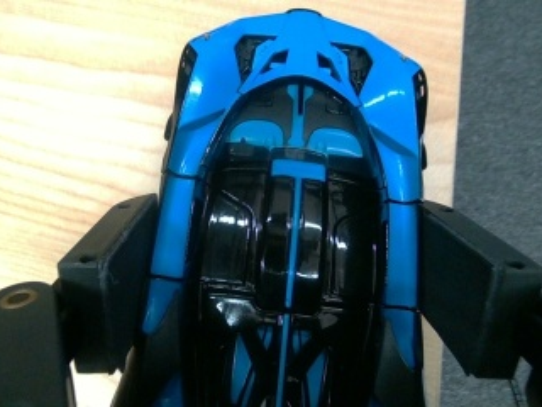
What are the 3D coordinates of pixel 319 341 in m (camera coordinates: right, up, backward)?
(0.010, -0.029, -0.079)

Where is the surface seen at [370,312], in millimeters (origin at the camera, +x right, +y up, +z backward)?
(21, -24, -81)

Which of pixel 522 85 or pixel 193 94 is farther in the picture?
pixel 522 85

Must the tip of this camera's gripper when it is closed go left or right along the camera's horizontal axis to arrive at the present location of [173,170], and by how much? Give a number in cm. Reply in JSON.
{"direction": "left", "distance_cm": 2.2}

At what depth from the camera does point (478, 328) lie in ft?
0.237

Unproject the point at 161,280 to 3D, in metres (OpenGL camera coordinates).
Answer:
(-0.024, -0.017, -0.078)

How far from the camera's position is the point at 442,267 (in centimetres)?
8.2

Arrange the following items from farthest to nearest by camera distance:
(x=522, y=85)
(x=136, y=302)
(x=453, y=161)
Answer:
(x=522, y=85)
(x=453, y=161)
(x=136, y=302)

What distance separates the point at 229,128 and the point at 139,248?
0.035m

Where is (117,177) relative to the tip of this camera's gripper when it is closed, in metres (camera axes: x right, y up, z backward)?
(-0.056, 0.016, -0.018)

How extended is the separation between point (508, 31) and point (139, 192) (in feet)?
3.561

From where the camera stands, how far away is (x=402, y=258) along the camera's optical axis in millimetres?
83

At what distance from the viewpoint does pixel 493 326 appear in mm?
71

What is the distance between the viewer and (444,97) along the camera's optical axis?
0.148 m

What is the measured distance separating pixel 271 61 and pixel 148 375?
3.00 inches

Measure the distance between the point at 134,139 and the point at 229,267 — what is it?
3.09 inches

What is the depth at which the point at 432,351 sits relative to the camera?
0.103 metres

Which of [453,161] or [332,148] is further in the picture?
[453,161]

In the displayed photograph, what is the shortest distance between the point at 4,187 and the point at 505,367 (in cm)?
15.6

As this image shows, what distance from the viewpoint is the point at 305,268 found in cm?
8.1

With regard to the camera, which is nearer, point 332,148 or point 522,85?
point 332,148

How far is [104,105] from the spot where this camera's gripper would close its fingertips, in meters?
0.083

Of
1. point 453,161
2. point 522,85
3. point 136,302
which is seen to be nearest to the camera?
point 136,302

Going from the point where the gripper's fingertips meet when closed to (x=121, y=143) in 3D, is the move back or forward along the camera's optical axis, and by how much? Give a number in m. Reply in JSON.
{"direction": "forward", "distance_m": 0.022}

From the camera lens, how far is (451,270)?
7.9 centimetres

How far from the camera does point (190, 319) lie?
0.259 feet
